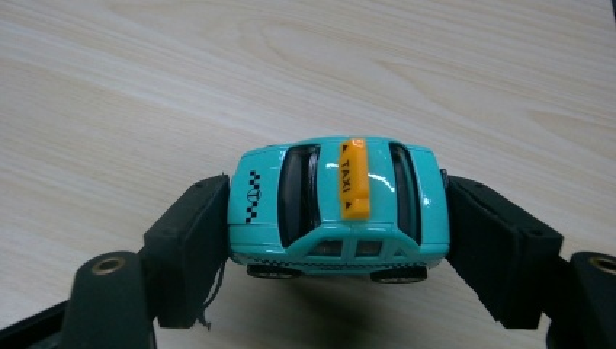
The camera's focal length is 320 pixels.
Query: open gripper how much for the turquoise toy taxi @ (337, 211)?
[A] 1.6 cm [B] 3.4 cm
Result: B
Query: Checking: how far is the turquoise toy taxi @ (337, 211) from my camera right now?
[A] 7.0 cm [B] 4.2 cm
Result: A
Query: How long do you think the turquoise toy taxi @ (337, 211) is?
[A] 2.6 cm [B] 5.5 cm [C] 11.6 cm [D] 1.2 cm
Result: B
